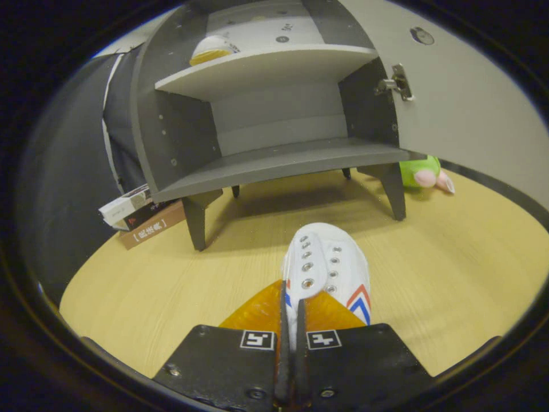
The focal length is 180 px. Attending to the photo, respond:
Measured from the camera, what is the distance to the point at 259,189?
0.55 metres

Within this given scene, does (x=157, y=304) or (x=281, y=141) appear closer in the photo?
(x=157, y=304)

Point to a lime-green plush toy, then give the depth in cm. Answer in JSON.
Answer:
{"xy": [422, 173], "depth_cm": 28.7}

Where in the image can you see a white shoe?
(325, 269)

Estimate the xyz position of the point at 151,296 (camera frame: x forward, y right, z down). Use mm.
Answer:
(189, -183, 149)

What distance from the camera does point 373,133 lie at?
0.29m

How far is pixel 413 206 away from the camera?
0.28 metres

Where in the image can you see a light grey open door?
[465, 109]

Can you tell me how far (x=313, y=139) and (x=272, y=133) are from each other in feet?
0.36

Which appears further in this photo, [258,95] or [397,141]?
[258,95]

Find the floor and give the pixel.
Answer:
(460, 274)

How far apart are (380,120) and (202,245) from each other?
0.40m

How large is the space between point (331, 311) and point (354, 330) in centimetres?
3.2

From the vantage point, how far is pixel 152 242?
351 mm

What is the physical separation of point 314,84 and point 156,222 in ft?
1.84

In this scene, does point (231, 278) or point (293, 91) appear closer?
point (231, 278)

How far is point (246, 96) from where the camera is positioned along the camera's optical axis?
387mm

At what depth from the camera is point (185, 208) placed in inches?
10.68

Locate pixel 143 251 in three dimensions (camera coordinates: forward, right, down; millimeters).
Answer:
(316, -292, 112)

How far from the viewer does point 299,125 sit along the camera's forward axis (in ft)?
1.41

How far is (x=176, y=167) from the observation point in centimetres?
27.4

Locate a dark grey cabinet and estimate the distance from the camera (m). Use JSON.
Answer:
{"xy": [259, 143], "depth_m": 0.456}
